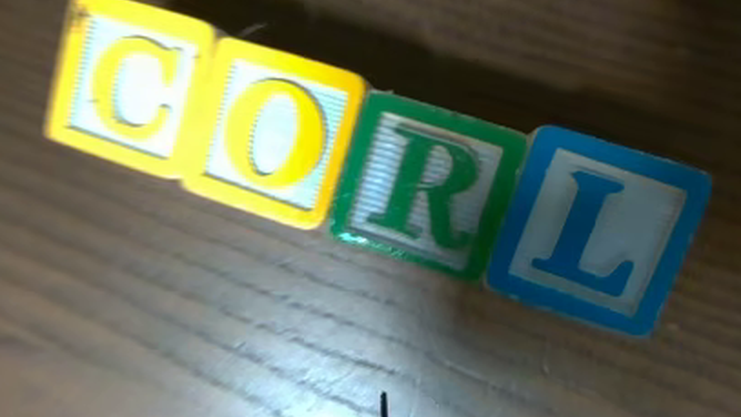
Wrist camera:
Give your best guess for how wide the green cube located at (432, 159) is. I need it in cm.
2.9 cm
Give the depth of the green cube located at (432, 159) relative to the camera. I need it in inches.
4.0 in
